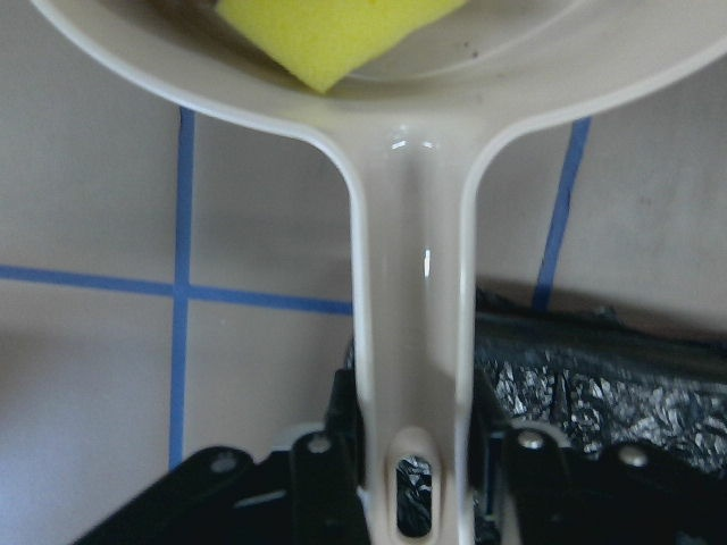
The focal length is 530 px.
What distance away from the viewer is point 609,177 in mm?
321

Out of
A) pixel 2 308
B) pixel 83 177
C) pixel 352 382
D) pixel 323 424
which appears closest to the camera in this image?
pixel 323 424

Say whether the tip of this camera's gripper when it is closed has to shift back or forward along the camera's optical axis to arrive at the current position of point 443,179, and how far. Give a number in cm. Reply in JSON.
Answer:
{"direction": "back", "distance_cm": 1.8}

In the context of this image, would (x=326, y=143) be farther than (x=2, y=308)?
No

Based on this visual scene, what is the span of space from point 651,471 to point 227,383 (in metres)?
0.30

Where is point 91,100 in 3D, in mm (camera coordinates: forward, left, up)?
(315, 167, 102)

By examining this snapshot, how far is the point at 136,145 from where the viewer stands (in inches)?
12.64

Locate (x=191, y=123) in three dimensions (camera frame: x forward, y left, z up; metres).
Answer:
(0.317, 0.108, 0.088)

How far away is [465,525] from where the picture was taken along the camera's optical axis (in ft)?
0.46

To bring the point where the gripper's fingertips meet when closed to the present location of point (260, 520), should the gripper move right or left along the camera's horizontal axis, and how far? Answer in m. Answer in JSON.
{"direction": "left", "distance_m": 0.033}

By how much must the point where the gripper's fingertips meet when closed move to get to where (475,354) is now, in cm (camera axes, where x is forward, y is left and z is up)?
(14.0, -4.6, -0.8)

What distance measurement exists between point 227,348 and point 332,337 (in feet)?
0.23

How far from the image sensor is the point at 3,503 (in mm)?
382

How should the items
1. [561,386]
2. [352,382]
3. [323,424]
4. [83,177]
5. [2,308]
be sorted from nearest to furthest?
[323,424]
[352,382]
[561,386]
[83,177]
[2,308]

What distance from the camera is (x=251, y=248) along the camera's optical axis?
1.098 ft

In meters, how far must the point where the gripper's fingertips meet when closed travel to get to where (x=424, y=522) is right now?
0.04

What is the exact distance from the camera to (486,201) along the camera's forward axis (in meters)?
0.33

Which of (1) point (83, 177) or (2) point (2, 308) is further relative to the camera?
(2) point (2, 308)

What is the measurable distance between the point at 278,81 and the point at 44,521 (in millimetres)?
388

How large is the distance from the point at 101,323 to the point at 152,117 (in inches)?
5.43

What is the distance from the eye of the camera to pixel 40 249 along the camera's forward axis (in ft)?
1.11

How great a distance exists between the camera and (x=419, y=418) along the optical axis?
0.485 ft

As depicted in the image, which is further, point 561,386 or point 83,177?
point 83,177

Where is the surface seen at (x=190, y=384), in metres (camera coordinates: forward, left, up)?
(0.357, 0.123, -0.076)

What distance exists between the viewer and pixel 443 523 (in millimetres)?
144

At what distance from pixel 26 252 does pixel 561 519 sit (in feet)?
1.19
